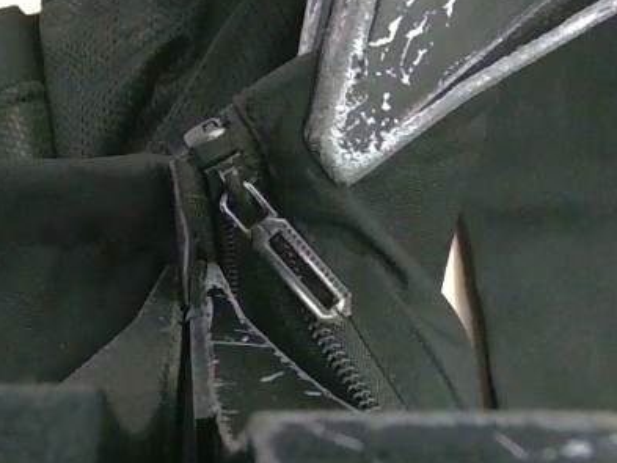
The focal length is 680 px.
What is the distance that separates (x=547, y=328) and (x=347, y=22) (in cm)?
16.4

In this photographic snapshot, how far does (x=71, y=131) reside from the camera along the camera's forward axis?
0.771ft

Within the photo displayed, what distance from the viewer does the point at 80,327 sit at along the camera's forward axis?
0.756ft

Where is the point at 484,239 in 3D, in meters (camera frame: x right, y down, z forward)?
(0.061, 0.002, 0.259)

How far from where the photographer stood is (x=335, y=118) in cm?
12.9

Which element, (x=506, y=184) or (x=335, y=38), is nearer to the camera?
(x=335, y=38)

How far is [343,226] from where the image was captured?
0.15 metres

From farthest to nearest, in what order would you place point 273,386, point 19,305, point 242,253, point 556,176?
point 556,176 → point 19,305 → point 242,253 → point 273,386

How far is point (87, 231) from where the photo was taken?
0.23 metres

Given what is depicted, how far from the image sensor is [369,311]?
0.15 metres

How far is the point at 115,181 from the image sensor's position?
225 millimetres

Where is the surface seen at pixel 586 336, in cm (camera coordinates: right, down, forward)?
(9.3, 3.5, 25.3)

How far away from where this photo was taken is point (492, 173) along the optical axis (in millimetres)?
262

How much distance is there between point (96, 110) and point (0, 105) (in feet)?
0.12

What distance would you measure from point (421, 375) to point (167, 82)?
14.3cm

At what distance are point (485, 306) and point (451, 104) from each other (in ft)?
0.42

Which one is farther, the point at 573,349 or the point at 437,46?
the point at 573,349

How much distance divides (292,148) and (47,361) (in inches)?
5.29

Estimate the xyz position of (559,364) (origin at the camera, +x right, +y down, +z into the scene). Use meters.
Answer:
(0.083, 0.044, 0.249)

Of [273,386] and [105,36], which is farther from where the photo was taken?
[105,36]

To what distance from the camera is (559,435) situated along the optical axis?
0.119 feet

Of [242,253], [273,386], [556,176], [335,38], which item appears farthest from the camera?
[556,176]

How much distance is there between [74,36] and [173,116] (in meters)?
0.05
